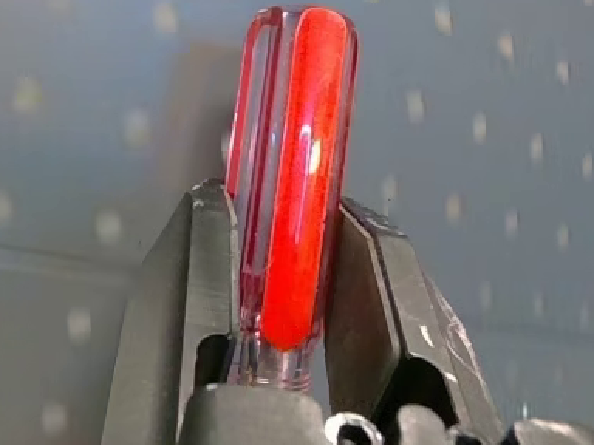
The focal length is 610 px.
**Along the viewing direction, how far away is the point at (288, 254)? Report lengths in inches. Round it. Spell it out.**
four inches

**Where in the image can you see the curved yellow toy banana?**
no curved yellow toy banana in view

